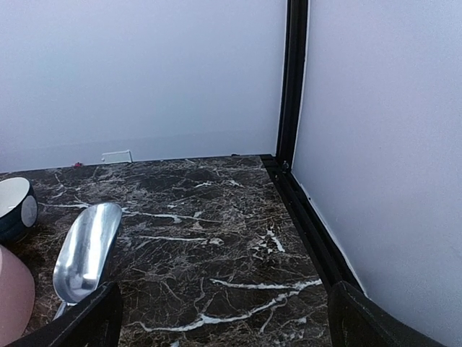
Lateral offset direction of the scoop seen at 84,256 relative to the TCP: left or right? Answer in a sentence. Measured against the claw, the scoop seen at 84,256 lies left.
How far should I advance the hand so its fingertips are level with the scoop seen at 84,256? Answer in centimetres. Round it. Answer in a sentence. To be level with the scoop seen at 84,256, the gripper must still advance 9 centimetres.
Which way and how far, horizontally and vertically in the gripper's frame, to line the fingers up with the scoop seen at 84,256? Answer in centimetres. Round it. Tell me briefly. You'd move 14 centimetres to the left and 8 centimetres down.
